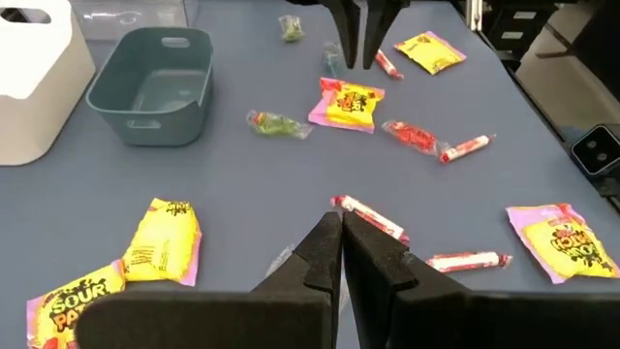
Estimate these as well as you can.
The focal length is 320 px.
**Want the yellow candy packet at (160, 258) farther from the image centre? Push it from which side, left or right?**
right

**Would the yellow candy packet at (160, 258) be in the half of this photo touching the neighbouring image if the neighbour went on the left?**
yes

